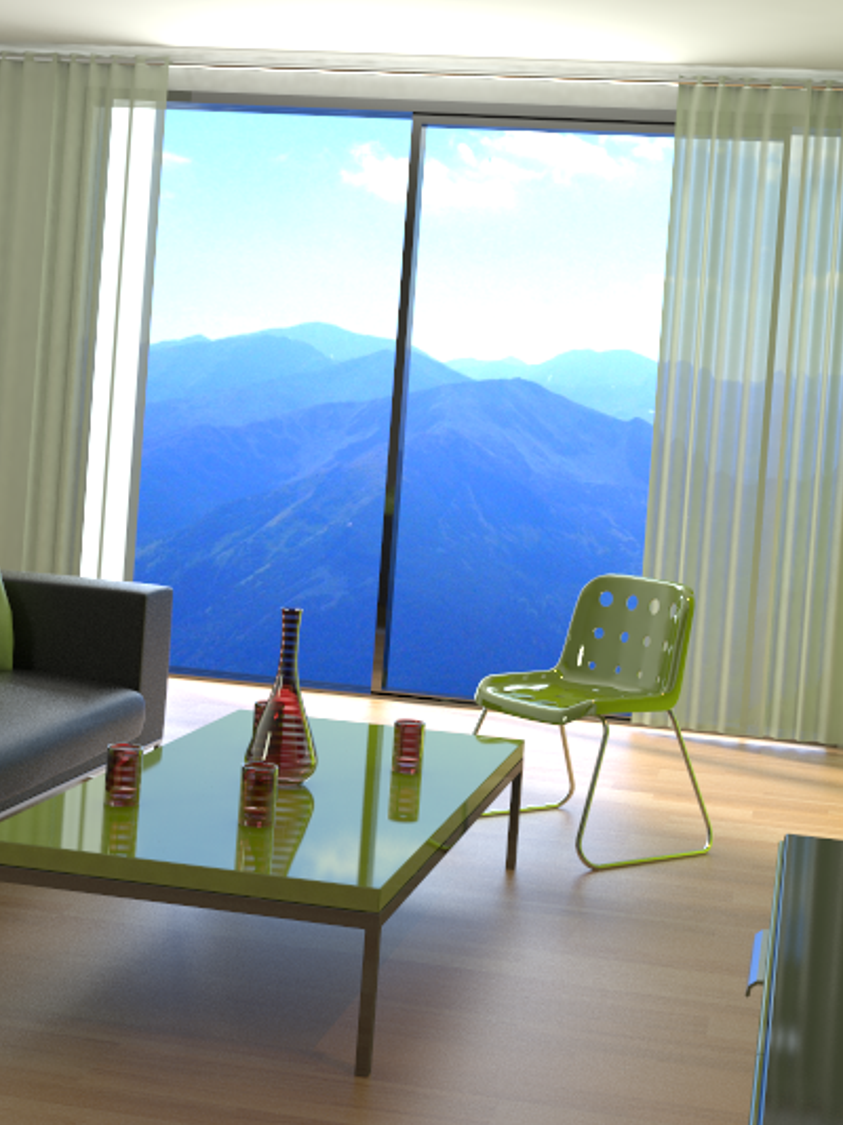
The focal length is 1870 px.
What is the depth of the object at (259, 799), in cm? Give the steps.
Opposite edges: (260, 761), (257, 829)
Physical size ≈ 13.8 cm
Apparent size = sqrt((260 - 257)^2 + (829 - 761)^2) = 68 px
Depth = focal length * physical size / apparent size = 1870 * 13.8 / 68 = 379.5 cm
